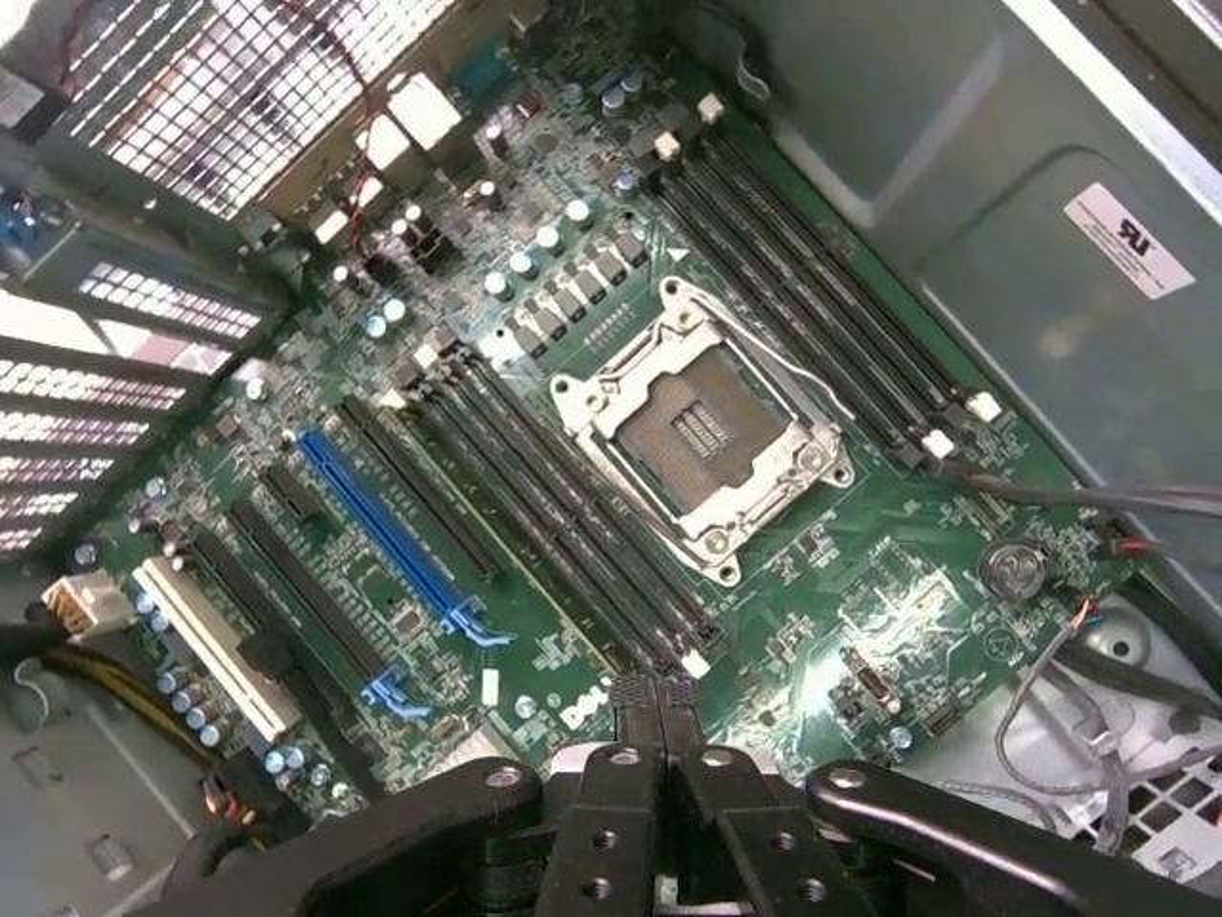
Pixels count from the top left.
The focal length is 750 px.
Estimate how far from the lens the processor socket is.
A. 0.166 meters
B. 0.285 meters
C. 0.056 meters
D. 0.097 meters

B.

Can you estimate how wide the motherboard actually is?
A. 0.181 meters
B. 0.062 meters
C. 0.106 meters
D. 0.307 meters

D.

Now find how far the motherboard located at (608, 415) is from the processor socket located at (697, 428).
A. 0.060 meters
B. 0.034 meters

B.

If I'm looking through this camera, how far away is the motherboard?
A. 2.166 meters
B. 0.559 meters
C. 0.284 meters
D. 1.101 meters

C.

